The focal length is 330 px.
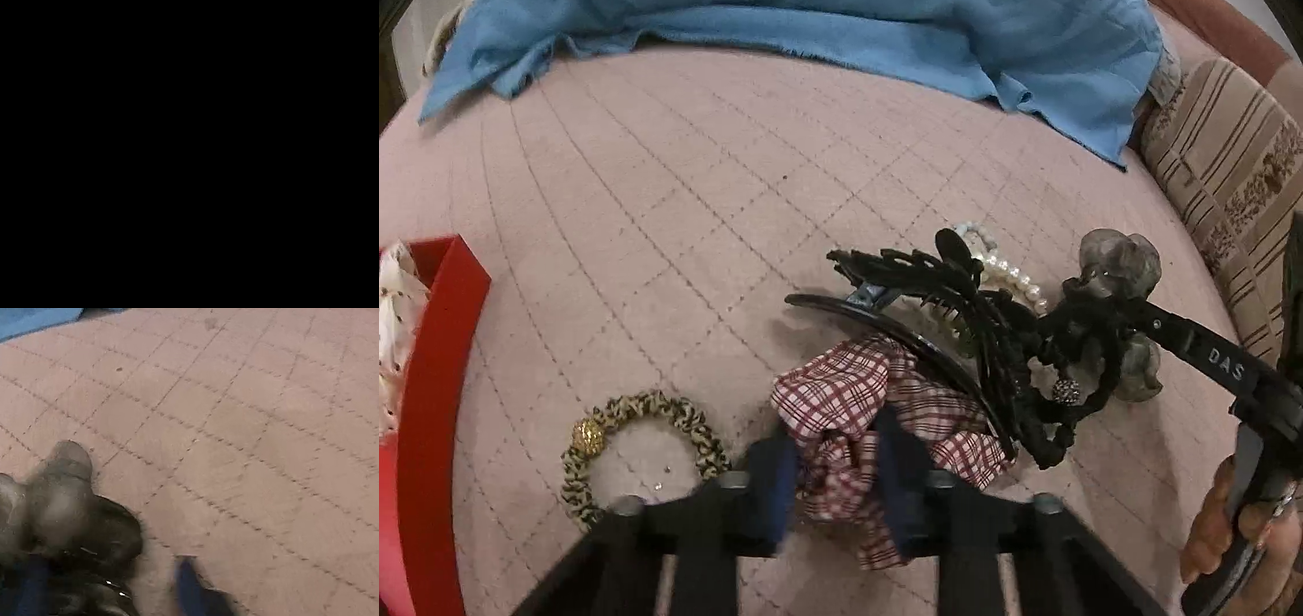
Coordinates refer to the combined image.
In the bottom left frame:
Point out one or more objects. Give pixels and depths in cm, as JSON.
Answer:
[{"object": "grey hair clip", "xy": [51, 515], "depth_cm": 8.9}]

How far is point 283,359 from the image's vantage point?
0.23m

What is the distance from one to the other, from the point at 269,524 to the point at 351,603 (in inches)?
2.24

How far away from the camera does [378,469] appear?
6.61 inches

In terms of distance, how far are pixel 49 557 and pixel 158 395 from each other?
139 mm

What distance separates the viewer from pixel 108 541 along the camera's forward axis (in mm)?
104

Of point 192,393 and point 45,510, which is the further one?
point 192,393

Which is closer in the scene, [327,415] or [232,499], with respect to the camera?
[232,499]

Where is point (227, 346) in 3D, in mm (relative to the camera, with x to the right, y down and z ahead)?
(32, -87, 238)

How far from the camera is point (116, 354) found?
0.24 meters

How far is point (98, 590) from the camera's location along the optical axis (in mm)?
100

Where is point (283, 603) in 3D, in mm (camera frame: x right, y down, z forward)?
(44, 60, 130)

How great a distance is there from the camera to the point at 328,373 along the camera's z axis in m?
0.22

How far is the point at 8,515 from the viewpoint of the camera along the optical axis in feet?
0.29

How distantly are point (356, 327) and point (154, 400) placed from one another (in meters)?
0.21

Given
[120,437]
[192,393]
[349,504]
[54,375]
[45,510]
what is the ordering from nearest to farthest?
[45,510]
[349,504]
[120,437]
[192,393]
[54,375]

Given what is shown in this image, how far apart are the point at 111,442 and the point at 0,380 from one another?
0.431ft

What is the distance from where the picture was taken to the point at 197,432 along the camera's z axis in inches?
7.40
